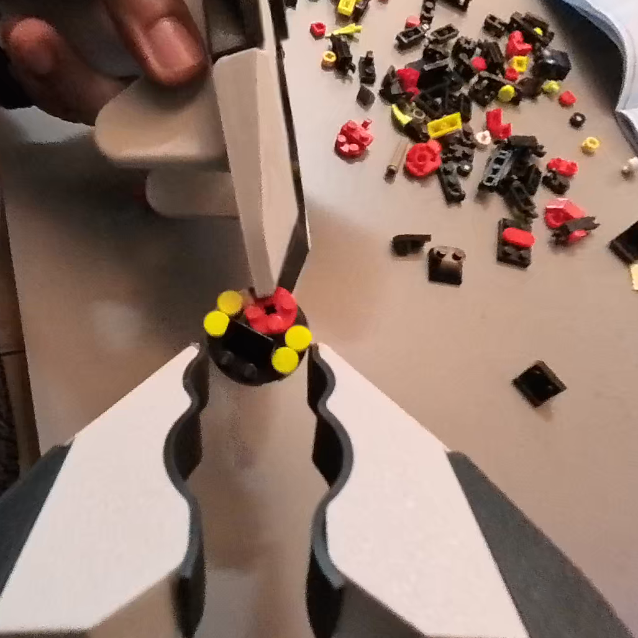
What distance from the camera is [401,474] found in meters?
0.087

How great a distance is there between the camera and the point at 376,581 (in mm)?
66

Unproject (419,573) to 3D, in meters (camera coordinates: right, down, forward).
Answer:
(0.014, 0.036, 0.068)

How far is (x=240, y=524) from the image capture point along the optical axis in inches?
7.04

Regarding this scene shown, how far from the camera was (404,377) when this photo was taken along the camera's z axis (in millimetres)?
225

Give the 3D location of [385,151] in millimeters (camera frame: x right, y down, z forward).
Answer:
(32, -85, 286)

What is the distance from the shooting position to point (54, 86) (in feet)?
0.596

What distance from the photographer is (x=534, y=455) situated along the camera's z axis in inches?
8.72

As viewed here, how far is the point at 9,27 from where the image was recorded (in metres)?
0.180

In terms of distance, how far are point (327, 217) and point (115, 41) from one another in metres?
0.116

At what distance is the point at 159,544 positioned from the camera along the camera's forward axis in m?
0.068

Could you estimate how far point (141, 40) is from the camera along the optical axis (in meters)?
0.155

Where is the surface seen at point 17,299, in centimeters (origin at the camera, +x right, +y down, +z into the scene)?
(-13.8, -0.8, 21.6)
